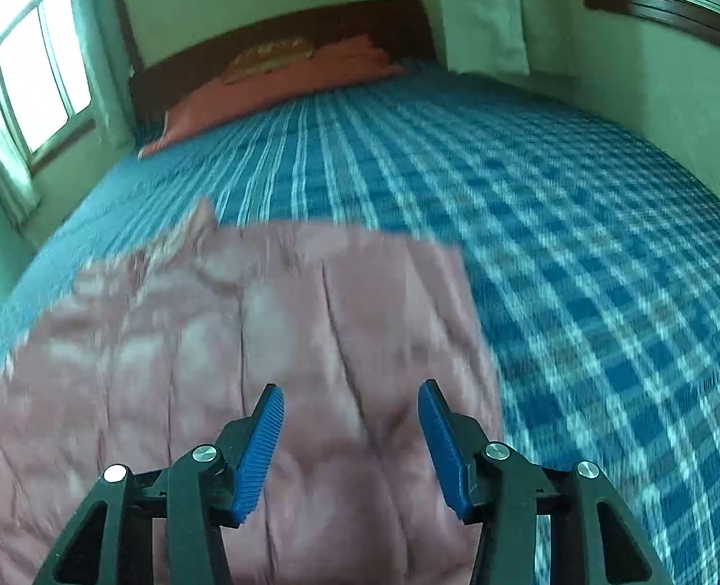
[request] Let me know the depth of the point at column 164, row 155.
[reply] about 81.2 cm
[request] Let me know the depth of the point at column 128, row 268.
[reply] about 28.5 cm
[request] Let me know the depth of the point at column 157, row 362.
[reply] about 18.8 cm
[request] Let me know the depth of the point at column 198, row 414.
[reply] about 15.7 cm
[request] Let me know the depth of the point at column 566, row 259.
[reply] about 21.0 cm
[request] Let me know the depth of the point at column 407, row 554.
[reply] about 9.6 cm
